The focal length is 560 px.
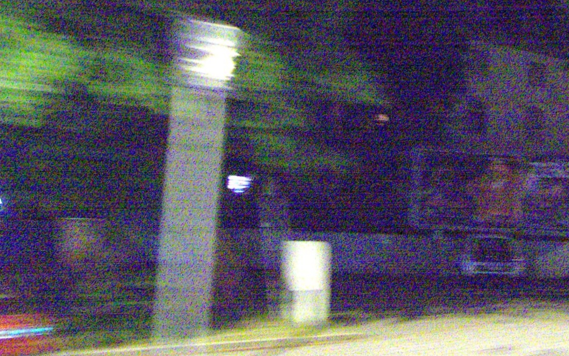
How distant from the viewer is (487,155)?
63.3ft

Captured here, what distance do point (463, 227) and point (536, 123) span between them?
399 inches

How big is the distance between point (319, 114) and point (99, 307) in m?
11.8

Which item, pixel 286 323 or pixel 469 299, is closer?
pixel 286 323

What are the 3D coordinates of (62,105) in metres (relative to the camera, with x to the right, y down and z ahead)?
(-2.05, -0.64, 5.86)

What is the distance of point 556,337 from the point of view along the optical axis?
676 centimetres

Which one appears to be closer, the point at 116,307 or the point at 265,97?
the point at 265,97

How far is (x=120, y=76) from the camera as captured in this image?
5.63 metres

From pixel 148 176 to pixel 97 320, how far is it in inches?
77.5

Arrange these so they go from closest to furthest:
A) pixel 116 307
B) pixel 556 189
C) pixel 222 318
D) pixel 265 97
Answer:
1. pixel 265 97
2. pixel 116 307
3. pixel 222 318
4. pixel 556 189

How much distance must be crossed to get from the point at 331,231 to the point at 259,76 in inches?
591

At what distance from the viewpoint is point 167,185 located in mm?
7392

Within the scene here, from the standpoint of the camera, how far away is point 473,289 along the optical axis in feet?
43.8

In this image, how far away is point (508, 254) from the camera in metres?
15.2

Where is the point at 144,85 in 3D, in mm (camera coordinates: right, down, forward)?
(-1283, -823, 5721)

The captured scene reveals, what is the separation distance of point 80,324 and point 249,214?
1400cm

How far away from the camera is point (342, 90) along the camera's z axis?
658 cm

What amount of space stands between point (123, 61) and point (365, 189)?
1608 centimetres

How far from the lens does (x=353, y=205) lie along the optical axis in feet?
67.5

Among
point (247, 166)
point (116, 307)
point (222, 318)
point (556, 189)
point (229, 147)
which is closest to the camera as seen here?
point (116, 307)

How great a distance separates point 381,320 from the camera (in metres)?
8.30

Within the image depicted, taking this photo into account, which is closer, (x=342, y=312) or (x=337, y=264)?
(x=342, y=312)

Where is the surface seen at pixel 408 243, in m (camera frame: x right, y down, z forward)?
(4.54, 2.29, 20.15)
